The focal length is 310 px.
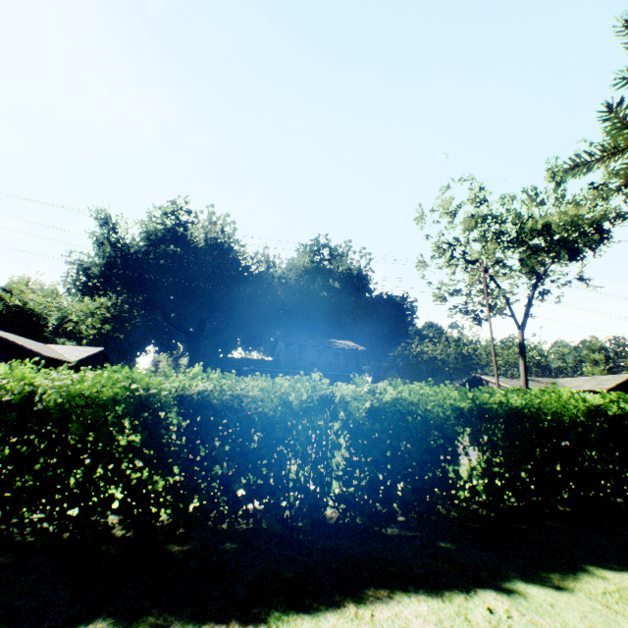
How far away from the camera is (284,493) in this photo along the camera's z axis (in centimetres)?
347

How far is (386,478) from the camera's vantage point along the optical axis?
151 inches

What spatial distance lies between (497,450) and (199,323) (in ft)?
178

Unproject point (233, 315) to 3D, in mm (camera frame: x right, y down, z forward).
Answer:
(-14494, 264, 56219)

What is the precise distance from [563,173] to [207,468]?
4633 millimetres

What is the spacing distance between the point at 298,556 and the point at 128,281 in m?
57.1

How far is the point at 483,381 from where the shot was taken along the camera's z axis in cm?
4744

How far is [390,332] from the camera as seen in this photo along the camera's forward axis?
63844 mm

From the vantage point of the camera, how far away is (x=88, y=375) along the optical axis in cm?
348

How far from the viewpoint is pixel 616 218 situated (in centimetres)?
2486

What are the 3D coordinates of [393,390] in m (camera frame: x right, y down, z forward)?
(1.09, 1.03, 4.27)

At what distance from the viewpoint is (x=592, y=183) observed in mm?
22656

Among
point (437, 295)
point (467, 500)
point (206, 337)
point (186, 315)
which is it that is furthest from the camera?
point (206, 337)

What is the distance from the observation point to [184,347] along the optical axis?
228 feet

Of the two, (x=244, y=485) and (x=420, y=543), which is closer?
(x=244, y=485)

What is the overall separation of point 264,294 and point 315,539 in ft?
146

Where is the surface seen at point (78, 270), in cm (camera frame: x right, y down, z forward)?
(-3941, -729, 5244)

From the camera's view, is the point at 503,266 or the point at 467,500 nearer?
the point at 467,500

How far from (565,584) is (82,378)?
16.9ft

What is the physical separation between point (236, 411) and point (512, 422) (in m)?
3.85

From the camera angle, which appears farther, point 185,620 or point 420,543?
point 420,543

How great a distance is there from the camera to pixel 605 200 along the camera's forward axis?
76.9ft

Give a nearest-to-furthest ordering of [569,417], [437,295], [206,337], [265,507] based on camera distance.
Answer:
[265,507] → [569,417] → [437,295] → [206,337]
